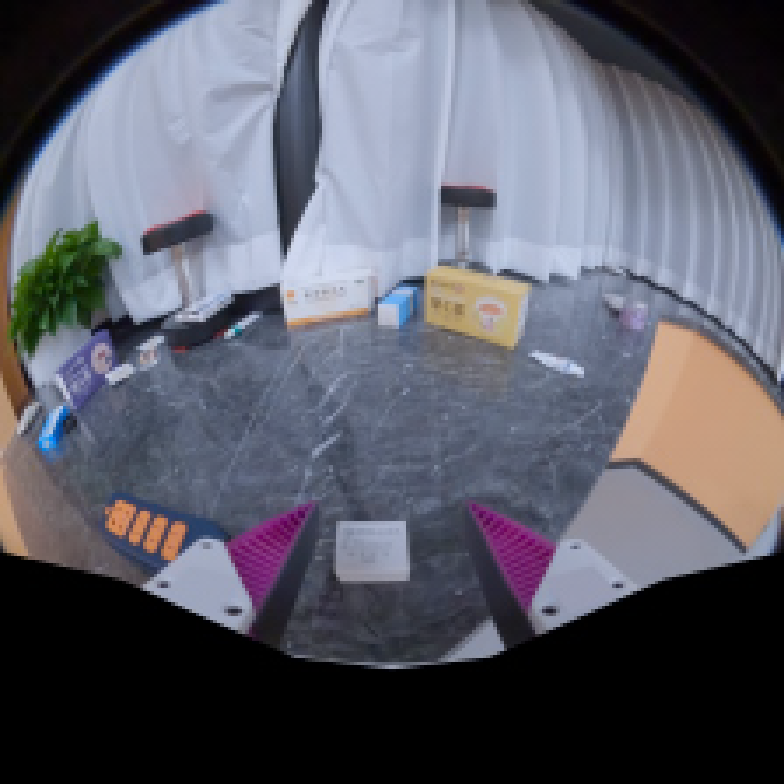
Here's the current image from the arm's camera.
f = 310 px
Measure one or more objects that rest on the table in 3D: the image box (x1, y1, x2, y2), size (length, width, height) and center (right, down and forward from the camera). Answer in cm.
1. small white box: [336, 522, 410, 584], [5.0, 4.2, 2.8], [-1.3, 12.2, 20.3] cm

